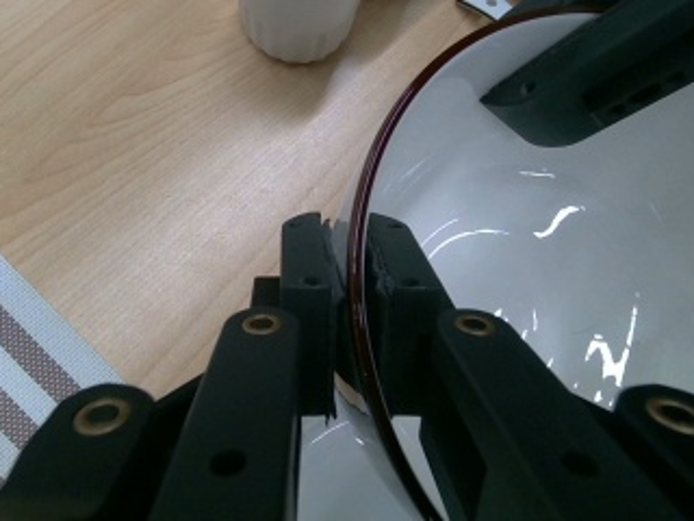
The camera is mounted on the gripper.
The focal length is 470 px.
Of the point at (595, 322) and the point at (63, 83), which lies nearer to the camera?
the point at (595, 322)
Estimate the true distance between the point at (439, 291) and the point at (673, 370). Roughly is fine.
14 cm
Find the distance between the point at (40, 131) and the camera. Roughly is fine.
21 cm
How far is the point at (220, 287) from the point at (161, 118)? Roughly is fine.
9 cm
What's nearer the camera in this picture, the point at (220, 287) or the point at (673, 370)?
the point at (673, 370)
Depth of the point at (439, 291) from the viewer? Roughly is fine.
8 cm
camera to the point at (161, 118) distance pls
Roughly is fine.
23 cm
